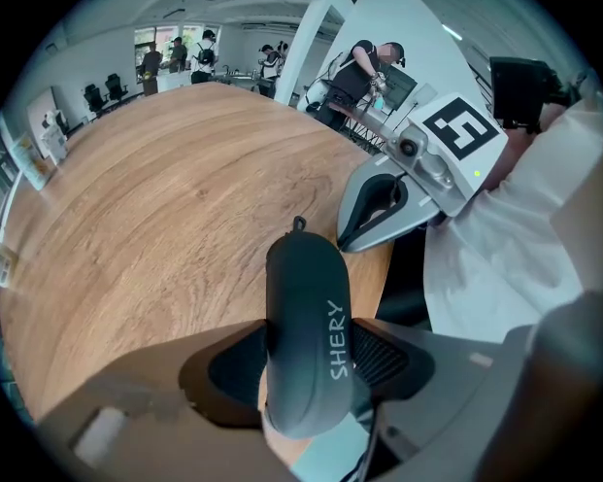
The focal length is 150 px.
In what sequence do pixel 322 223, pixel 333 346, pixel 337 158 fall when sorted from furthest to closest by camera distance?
pixel 337 158, pixel 322 223, pixel 333 346

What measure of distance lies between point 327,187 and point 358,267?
14.7 centimetres

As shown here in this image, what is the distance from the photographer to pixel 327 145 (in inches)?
13.35

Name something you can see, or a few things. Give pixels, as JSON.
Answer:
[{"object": "glasses case", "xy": [306, 305]}, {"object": "table", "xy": [156, 218]}]

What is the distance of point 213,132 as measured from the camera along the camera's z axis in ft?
0.74

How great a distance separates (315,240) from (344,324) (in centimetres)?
5.9

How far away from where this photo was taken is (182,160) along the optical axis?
0.569ft

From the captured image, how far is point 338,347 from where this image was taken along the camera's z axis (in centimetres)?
7.0

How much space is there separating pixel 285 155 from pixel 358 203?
0.18 metres

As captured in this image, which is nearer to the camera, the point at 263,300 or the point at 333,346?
the point at 333,346

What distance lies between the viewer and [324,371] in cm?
6.2

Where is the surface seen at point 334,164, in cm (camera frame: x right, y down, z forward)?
(7.1, -16.8, 29.8)

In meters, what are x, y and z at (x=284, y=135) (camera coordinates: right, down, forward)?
(-0.040, -0.238, 0.292)

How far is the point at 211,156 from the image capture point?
19.4 cm

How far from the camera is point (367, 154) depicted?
41.8cm

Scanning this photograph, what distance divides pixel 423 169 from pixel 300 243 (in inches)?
5.31

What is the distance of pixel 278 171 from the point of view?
0.737 feet

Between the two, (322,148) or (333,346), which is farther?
(322,148)
